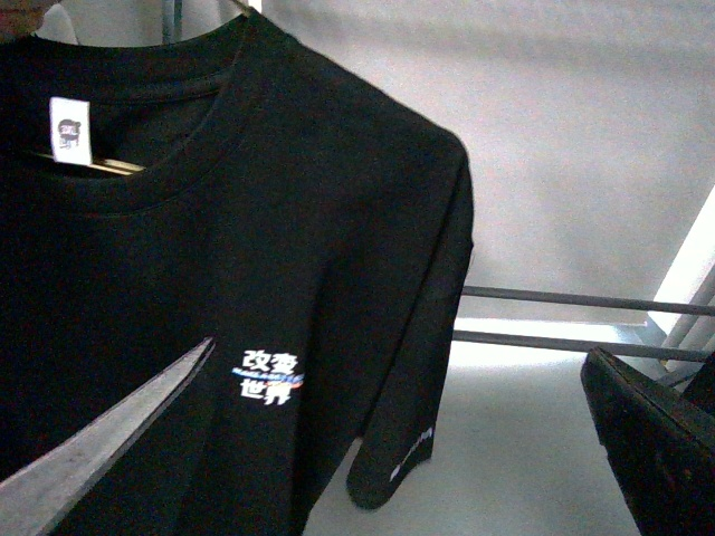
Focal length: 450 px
- d(the white neck label at column 70, row 131, the black T-shirt at column 280, row 223) (millimeters): 118
- farther from viewpoint the black T-shirt at column 280, row 223 vs the spot at pixel column 292, row 357: spot at pixel column 292, row 357
- sensor-to-white neck label at column 70, row 131 distance (millimeters): 230
- the spot at pixel column 135, row 396 camera range (millimeters): 78
